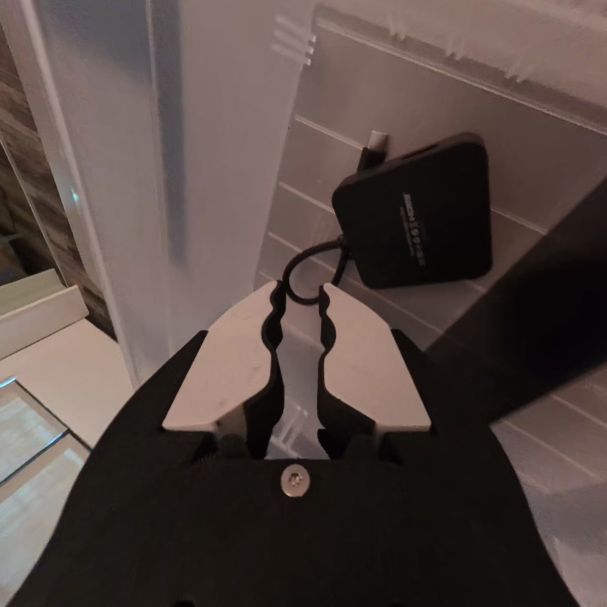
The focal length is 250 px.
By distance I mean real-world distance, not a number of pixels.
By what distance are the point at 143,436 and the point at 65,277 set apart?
3.37 m

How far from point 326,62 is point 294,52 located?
0.057 feet

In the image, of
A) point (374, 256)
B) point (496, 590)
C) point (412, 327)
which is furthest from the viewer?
point (412, 327)

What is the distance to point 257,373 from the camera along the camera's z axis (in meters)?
0.08

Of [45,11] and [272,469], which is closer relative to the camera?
[272,469]

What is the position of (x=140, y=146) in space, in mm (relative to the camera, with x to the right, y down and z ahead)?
(-123, -118, 192)

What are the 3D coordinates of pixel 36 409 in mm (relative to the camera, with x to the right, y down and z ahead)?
(-2191, 872, 2087)

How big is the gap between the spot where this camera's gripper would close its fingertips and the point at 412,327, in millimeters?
76

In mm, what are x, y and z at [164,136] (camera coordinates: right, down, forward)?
(-97, -116, 177)

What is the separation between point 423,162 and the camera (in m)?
0.10

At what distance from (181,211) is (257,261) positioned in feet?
0.25

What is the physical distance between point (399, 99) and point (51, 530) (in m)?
2.80

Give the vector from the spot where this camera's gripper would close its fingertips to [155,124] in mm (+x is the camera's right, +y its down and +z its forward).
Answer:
(-102, -114, 32)

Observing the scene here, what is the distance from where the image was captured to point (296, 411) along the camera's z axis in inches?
11.11

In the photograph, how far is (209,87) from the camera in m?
0.15

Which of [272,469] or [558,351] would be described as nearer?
[272,469]

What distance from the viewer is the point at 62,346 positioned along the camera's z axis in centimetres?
242.7

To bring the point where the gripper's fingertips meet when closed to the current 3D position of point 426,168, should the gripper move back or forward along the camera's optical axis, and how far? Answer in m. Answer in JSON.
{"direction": "back", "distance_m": 0.042}

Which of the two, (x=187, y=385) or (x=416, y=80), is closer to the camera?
(x=187, y=385)

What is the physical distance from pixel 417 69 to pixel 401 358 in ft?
0.38

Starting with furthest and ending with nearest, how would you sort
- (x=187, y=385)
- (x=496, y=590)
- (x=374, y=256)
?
(x=374, y=256) > (x=187, y=385) > (x=496, y=590)

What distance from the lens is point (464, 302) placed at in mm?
140

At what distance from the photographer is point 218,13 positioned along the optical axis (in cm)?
12.5

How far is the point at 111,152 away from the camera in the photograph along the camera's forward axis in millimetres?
210

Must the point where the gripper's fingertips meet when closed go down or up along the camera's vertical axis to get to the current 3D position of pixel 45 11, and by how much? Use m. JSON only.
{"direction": "up", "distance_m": 0.186}

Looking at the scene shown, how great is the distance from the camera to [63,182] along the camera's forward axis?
0.874ft

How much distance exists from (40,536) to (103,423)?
2.271 feet
